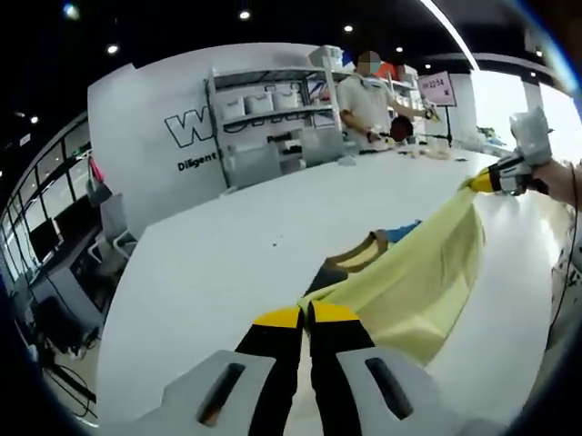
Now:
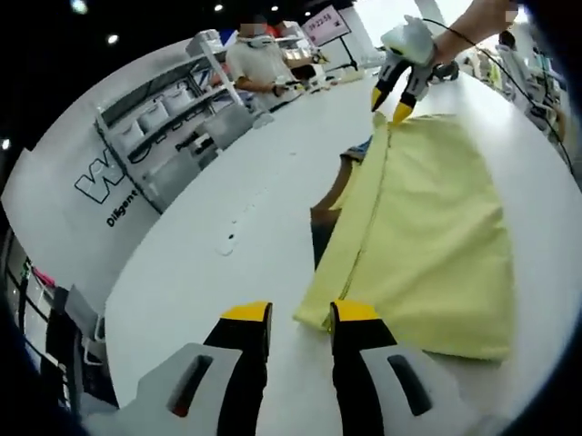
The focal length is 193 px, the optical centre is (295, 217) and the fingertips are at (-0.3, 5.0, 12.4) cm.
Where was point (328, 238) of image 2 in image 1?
[328, 285]
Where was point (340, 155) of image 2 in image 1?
[371, 232]
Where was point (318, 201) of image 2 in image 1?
[335, 255]
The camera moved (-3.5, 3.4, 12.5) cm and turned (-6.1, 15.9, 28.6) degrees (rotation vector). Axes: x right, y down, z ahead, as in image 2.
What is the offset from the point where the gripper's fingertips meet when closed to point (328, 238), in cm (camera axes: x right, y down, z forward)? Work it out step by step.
Match in image 1: (328, 285)
Lens distortion: too large to triangulate
Depth ≈ 19.4 cm
Right of the camera = (x − centre x) × depth ÷ focal length = (328 − 295) × 19.4 ÷ 193 = 3.3 cm
Down from the camera = (y − centre y) × depth ÷ focal length = (238 − 217) × 19.4 ÷ 193 = 2.1 cm
Offset = (right, down, depth) − fingertips = (3.3, 2.1, 19.4) − (-0.3, 5.0, 12.4) = (3.6, -2.9, 7.0) cm
If I closed now, would that point be between the fingertips? no
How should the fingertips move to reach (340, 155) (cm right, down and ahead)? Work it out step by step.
Match in image 1: (371, 232)
Lens distortion: small
Corrected for the turn = (371, 232) rotated by (6.1, -15.9, -28.6) degrees = (309, 189)
Parallax in y = 189 − 155 = 34 px
Pixels from centre = 189 − 217 = -28 px
Depth = (focal length × move down − pixels from centre × move ahead) ÷ parallax = (193 × 3.4 − (-28) × 12.5) ÷ 34 = (656.2 − (-350)) ÷ 34 = 1006.2 ÷ 34 = 29.6 cm
Right of the camera ≈ 7.3 cm
Down from the camera ≈ -10.0 cm
Offset = (right, down, depth) − fingertips = (7.3, -10.0, 29.6) − (-0.3, 5.0, 12.4) = (7.6, -15.0, 17.2) cm
If I closed now, would that point be between the fingertips? no
